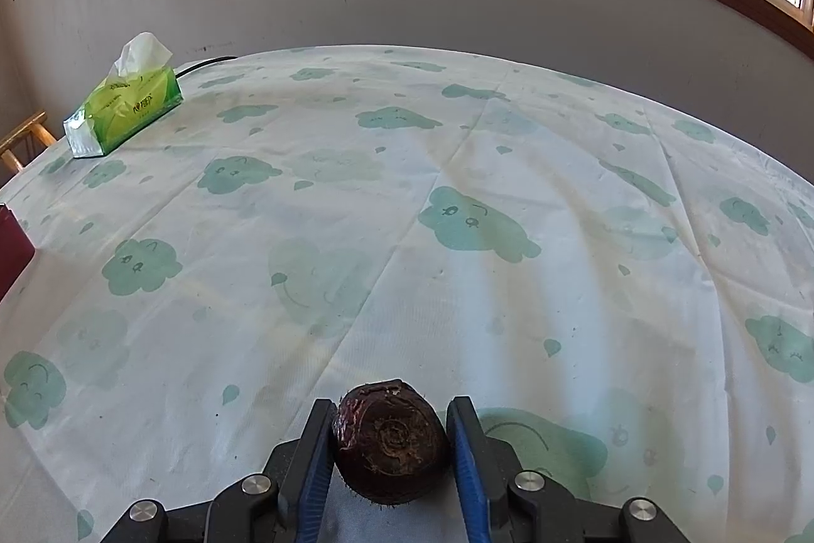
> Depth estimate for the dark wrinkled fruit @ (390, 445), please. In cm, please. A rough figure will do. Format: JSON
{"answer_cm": 10}
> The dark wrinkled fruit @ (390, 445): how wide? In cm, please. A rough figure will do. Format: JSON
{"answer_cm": 3}
